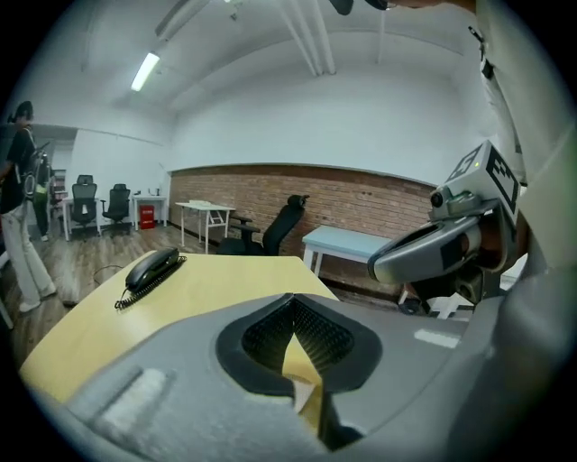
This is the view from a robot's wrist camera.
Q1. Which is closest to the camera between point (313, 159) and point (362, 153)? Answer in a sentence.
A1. Between point (313, 159) and point (362, 153), the one more in the foreground is point (362, 153).

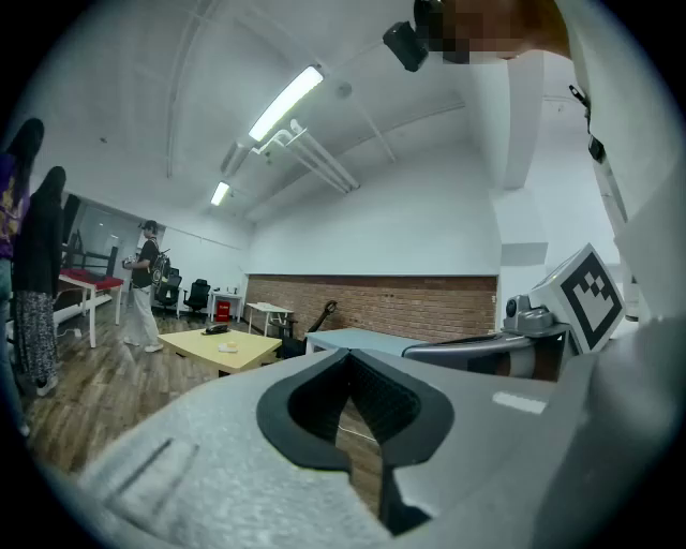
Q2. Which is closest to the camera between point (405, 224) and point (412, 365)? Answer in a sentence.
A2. Between point (405, 224) and point (412, 365), the one more in the foreground is point (412, 365).

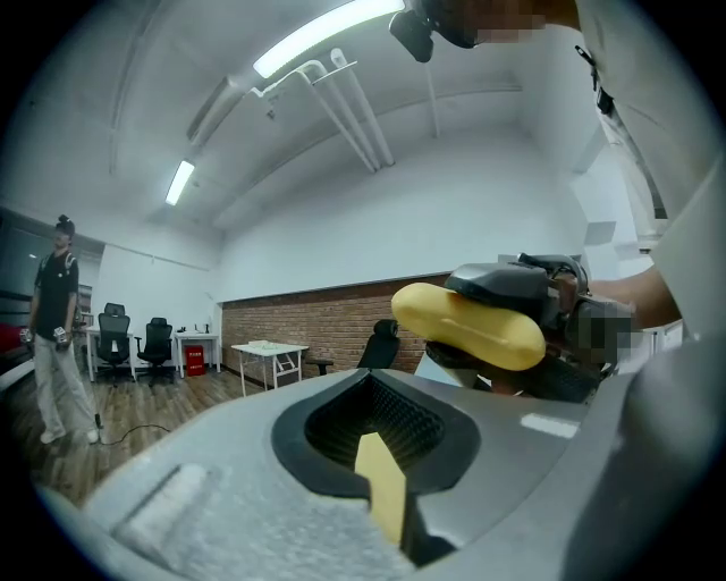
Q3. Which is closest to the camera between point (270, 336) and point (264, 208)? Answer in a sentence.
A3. Between point (270, 336) and point (264, 208), the one more in the foreground is point (270, 336).

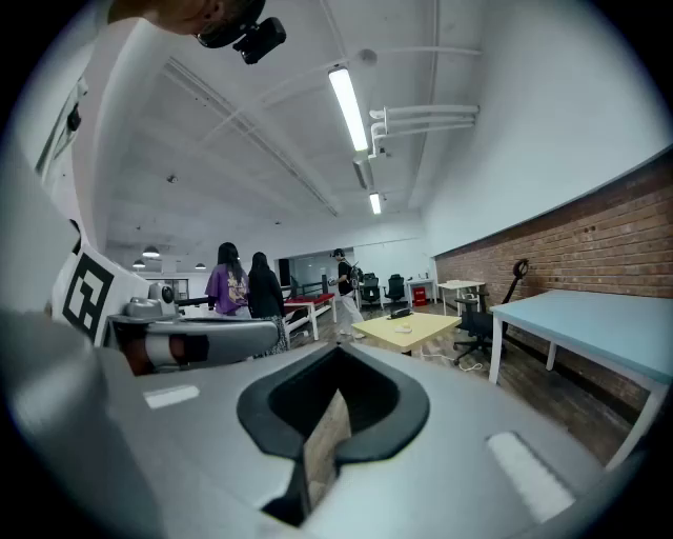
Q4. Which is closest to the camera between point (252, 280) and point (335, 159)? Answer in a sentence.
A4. Between point (252, 280) and point (335, 159), the one more in the foreground is point (252, 280).

